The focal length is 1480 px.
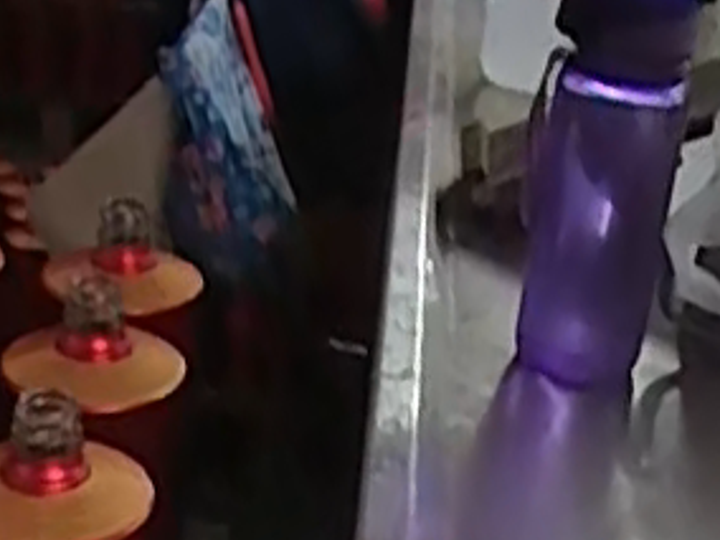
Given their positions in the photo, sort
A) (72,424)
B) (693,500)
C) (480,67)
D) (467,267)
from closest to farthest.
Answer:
(72,424), (693,500), (467,267), (480,67)

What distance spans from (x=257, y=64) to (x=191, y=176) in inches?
4.94

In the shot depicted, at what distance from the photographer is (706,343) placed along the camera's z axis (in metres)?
0.857

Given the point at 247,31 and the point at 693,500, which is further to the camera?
the point at 247,31

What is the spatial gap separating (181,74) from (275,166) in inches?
5.76

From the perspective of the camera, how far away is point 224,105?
137.4 centimetres

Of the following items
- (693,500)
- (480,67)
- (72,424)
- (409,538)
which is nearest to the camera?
(72,424)

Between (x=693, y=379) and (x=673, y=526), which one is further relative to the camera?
(x=693, y=379)

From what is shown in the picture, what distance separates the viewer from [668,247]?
79.7 centimetres

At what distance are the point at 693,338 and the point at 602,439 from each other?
11.4 cm

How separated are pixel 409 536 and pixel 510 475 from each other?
0.105 meters

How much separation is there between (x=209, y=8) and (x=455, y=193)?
39.1 cm

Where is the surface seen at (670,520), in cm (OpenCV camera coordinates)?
(15.4, 12.4, 72.9)

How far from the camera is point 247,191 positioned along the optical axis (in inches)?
56.21

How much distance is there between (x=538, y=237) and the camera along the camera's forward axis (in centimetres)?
79.2

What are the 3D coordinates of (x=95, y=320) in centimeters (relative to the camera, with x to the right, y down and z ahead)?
(-11.8, 2.3, 66.4)

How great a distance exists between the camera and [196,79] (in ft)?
4.418

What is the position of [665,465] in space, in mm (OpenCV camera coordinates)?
(158, 101, 763)

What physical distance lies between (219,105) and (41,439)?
2.761 ft

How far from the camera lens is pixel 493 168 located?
105.8cm

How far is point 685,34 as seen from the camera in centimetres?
79.2

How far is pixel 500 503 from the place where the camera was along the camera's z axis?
744 mm

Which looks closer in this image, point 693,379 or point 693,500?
point 693,500
